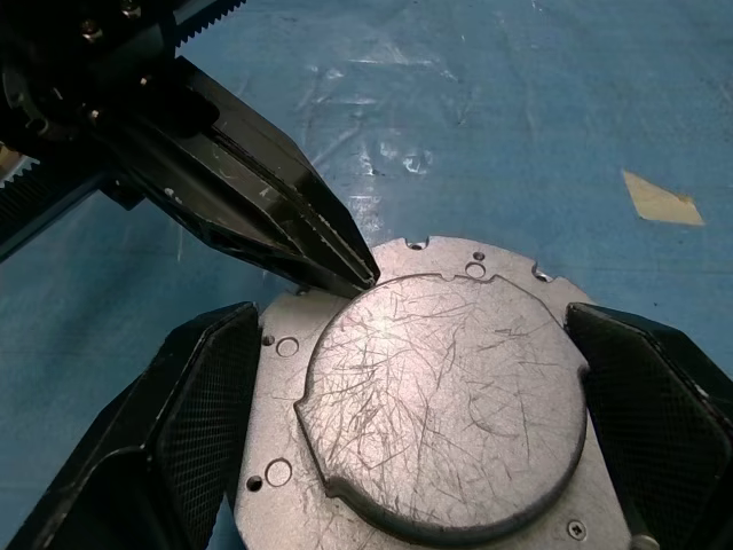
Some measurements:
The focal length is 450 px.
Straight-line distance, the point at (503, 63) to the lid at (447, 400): 0.222 metres.
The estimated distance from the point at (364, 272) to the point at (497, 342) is 0.031 metres.
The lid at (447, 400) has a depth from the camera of 0.079 metres.
